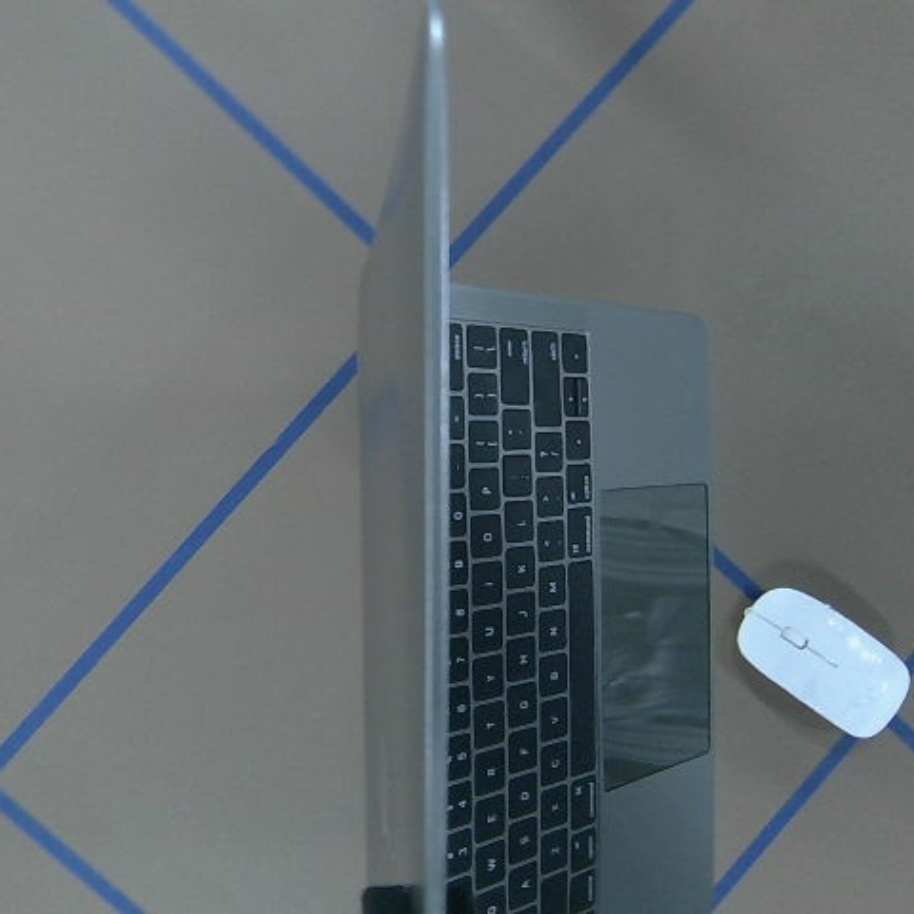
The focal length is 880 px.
the mouse at (796, 638) width, estimated:
5.9 centimetres
the mouse at (796, 638) end-to-end length:
11.0 centimetres
